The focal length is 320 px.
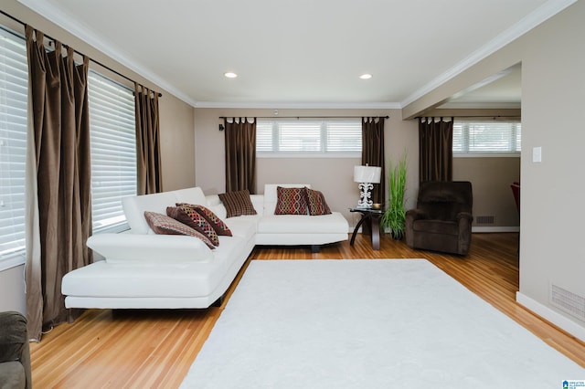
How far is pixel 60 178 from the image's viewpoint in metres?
2.46

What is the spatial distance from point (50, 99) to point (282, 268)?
8.85 feet

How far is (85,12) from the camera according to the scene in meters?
2.50

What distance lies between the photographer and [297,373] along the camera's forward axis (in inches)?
69.1

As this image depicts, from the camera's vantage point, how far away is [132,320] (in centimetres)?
247

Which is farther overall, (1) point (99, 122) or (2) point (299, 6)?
(1) point (99, 122)

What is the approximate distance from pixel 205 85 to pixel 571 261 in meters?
4.47

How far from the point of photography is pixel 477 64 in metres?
3.38

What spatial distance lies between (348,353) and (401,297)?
1103mm

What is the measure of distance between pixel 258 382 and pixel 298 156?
4.52m

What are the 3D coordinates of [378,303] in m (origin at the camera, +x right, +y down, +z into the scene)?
(0.74, 0.93, 2.70)

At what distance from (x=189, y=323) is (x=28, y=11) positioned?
254 cm

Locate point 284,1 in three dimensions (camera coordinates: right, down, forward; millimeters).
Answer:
(-57, -1424, 2326)

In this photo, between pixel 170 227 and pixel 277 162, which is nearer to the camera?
pixel 170 227

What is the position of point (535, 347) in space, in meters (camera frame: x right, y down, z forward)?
(1.55, 0.98, 2.01)

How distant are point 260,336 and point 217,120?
14.6 feet

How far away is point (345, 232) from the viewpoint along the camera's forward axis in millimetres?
4504

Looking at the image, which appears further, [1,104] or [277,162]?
[277,162]

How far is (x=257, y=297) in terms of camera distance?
9.36 feet

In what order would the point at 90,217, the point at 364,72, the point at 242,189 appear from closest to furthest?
the point at 90,217 < the point at 364,72 < the point at 242,189

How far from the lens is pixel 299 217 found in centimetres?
481

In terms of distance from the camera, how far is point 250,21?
104 inches

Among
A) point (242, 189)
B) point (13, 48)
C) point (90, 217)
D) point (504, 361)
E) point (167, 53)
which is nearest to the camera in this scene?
point (504, 361)
